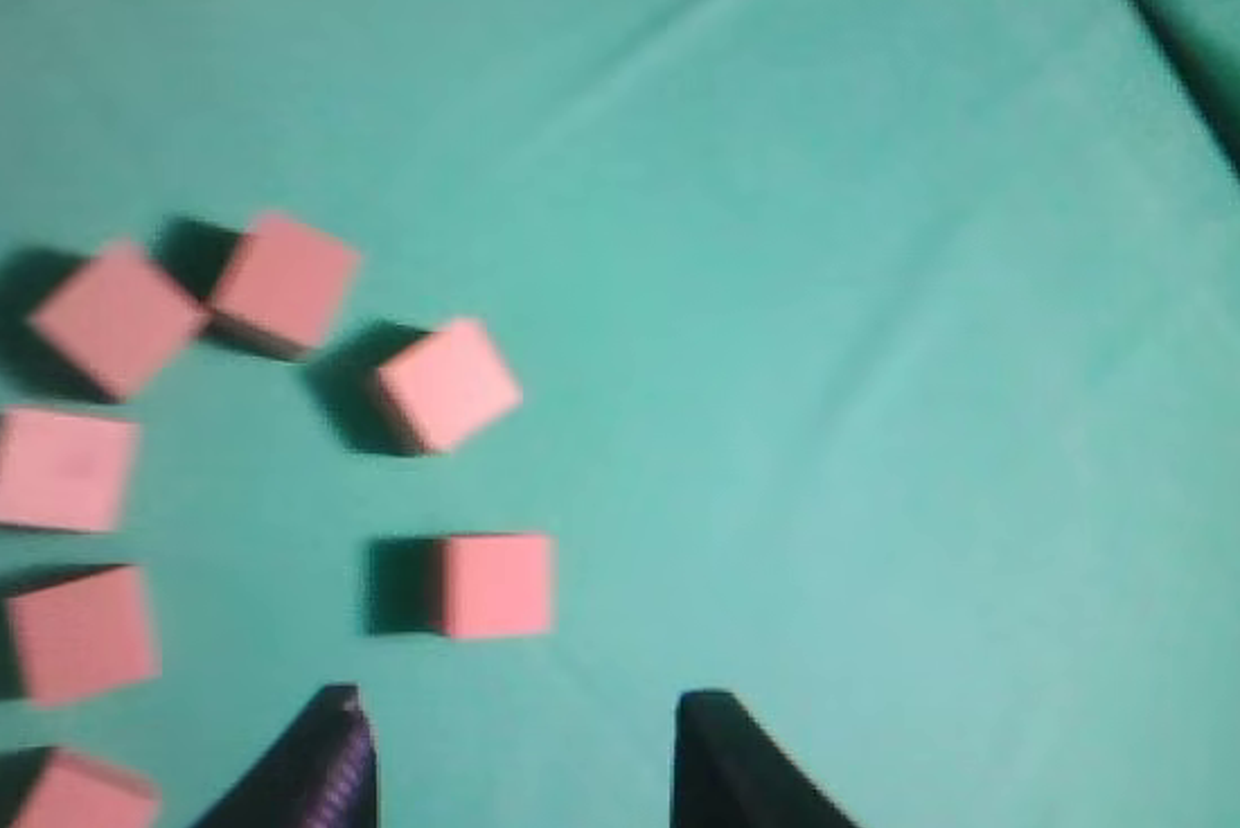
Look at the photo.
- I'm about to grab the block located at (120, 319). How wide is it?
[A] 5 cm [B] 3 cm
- B
